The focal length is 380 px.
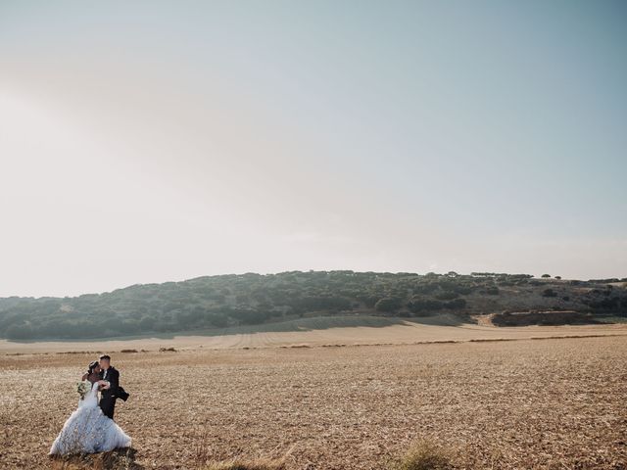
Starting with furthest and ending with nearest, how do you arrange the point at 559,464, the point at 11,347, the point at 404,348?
1. the point at 11,347
2. the point at 404,348
3. the point at 559,464

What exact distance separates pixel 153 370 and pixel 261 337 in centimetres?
4227

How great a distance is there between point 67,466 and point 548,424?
14855 millimetres

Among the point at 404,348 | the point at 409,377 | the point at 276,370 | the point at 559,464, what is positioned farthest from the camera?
the point at 404,348

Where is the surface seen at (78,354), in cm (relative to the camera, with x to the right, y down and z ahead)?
(-3242, 1658, 5281)

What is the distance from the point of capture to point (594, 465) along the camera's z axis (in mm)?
9680

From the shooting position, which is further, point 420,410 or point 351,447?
point 420,410

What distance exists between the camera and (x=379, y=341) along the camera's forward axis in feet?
209

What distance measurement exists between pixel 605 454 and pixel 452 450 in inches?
158

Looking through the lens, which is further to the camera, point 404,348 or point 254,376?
point 404,348

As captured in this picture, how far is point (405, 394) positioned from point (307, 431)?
26.1 feet

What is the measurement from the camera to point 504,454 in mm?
10664

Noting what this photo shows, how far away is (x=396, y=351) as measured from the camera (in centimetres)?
4644

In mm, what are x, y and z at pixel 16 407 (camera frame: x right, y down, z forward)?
(-14160, 8234, 18203)

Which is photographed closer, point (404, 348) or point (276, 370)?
point (276, 370)

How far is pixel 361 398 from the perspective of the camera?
1922 centimetres

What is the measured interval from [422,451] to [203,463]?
591 centimetres

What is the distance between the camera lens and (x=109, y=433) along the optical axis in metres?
10.8

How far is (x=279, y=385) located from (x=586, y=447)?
16.6 m

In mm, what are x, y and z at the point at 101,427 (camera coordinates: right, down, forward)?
(-5974, 5422, 10766)

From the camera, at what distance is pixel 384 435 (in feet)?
42.0

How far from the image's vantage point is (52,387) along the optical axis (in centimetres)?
2475

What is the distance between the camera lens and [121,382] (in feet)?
86.8
